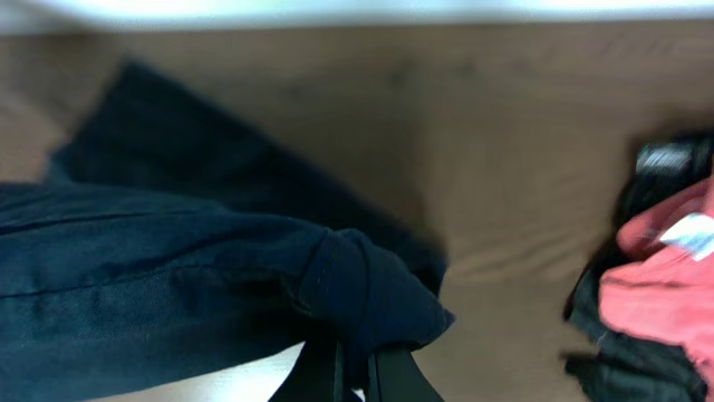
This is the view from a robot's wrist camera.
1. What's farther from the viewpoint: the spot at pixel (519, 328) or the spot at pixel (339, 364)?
the spot at pixel (519, 328)
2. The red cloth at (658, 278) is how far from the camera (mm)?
372 mm
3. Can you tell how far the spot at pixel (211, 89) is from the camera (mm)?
467 mm
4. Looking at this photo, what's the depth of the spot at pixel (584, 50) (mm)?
483 mm
